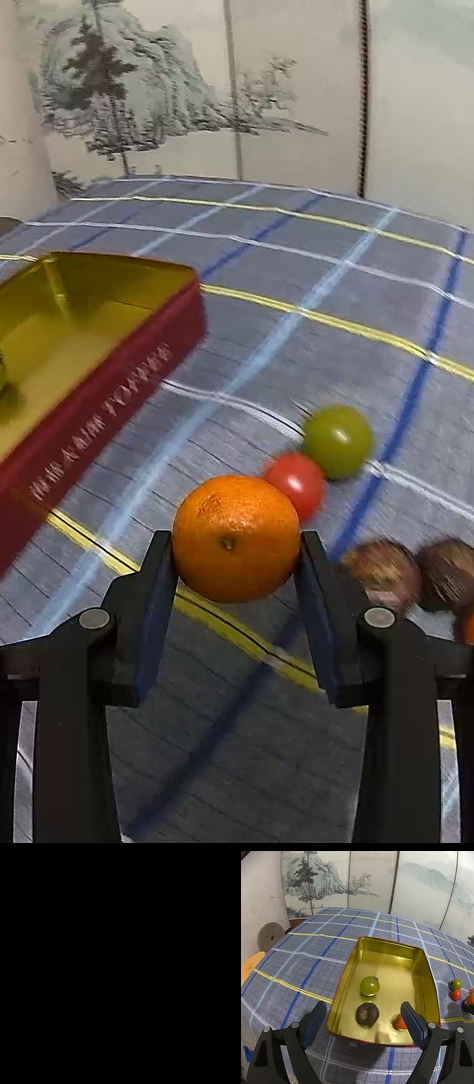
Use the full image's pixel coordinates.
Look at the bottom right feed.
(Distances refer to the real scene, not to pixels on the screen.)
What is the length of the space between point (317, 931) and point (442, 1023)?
1.609 ft

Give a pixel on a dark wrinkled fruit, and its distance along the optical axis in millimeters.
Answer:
(367, 1015), 160 millimeters

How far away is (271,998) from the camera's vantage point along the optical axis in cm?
19.3

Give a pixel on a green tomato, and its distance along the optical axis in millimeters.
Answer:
[369, 986], 196 millimeters

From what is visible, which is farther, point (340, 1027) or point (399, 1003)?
point (399, 1003)

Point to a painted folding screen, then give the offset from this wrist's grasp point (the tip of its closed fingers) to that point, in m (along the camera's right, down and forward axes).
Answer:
[381,887], offset (0.180, -0.723, 0.605)

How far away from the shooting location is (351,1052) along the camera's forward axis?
0.14 m

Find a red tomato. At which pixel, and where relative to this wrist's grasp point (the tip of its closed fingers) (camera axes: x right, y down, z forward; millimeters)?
(399,1021), offset (62, 48, 25)

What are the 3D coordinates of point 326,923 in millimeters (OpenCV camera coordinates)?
(-140, -196, 449)

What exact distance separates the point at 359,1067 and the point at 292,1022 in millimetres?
146

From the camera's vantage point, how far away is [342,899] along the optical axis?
40.56 inches

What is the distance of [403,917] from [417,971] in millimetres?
759

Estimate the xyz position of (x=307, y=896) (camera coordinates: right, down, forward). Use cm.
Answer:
(-62.1, -88.4, 105.2)

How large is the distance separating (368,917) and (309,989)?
0.45 metres

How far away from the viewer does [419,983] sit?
0.24 metres

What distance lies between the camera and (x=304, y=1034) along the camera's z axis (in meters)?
0.06

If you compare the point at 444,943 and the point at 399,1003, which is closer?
the point at 399,1003

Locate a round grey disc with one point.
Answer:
(270, 937)

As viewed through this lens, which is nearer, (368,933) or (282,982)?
(282,982)

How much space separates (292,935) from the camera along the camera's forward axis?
38.4 cm

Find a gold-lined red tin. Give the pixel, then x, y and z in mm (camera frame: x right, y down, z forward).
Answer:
(432, 980), at (151, 24, 183)

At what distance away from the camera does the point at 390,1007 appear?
0.645 ft

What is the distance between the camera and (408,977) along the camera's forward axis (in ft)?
0.82
